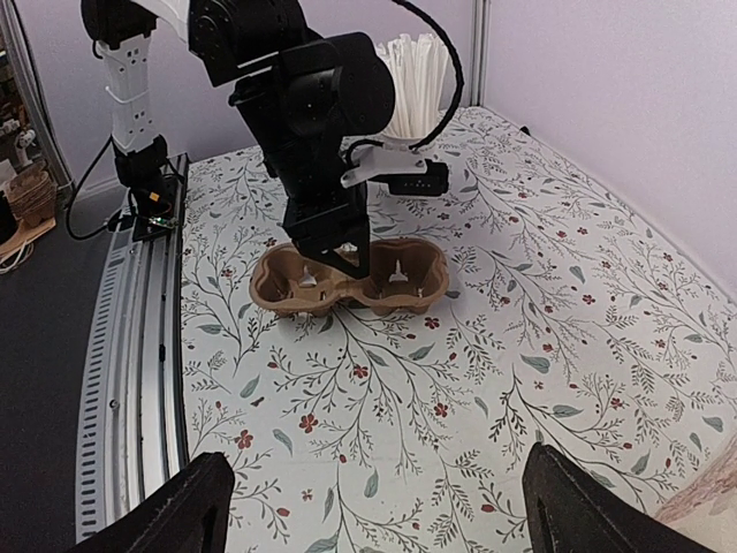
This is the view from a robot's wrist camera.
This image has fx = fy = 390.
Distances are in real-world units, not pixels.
**How far is point <324, 85> located from point <274, 203>? Round it.**
Somewhere around 41 centimetres.

**From where this photo was taken, how far away is point <582, 144>? Round it.**
It's about 65 centimetres away.

**How much distance lies between point <582, 144> and point <222, 500>, point to point? Round it.**
Close to 79 centimetres.

**Along the viewing direction, how far away is point <220, 427>? Round it.**
Depth: 34 centimetres.

**Point <324, 85> is it farther from camera than point <510, 350>? Answer yes or no.**
No

**I'd like the distance from the camera to point <274, 203>. Round it.**
It's about 61 centimetres away.

**Tell me the distance between the camera and point <222, 500>. Round it.**
Somewhere near 9 centimetres.

**Estimate the distance that separates point <510, 350> and point <407, 207>. Round it.**
Looks like 28 centimetres.

